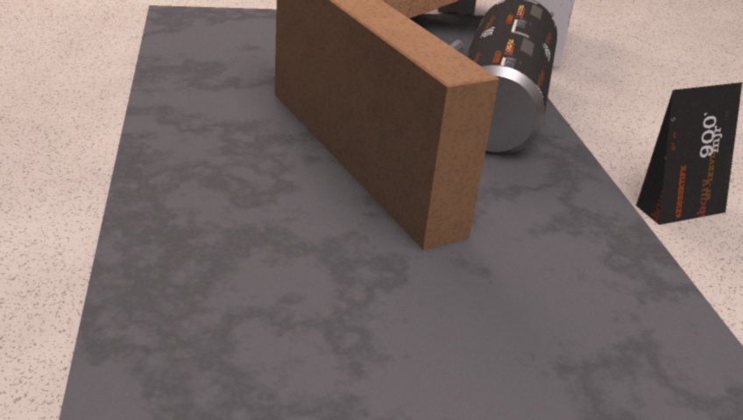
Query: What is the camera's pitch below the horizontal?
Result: Around 33 deg.
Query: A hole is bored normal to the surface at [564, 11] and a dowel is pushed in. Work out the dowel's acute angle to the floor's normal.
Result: Around 90 deg.
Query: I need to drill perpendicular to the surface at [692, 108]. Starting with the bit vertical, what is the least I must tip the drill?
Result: Around 74 deg.
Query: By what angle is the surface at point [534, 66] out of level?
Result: Around 36 deg.
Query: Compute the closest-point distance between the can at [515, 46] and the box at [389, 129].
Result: Around 4 centimetres.
